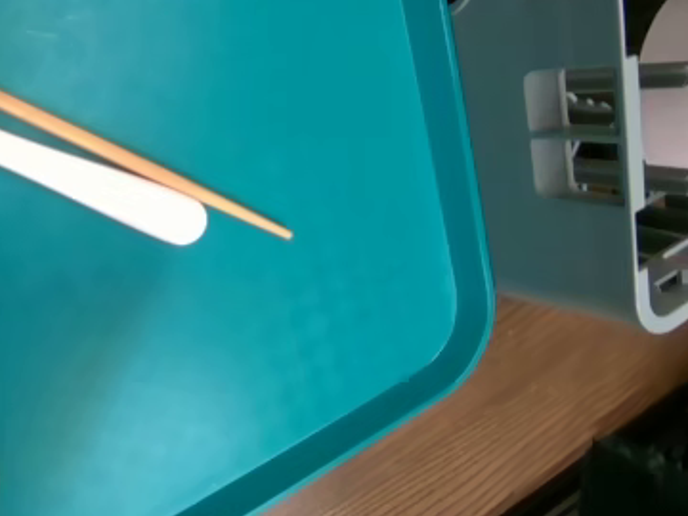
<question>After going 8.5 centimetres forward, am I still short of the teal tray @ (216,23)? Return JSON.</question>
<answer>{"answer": true}</answer>
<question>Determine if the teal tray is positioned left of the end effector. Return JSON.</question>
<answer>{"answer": true}</answer>
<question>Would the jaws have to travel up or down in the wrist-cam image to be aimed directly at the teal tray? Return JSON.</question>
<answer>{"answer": "up"}</answer>
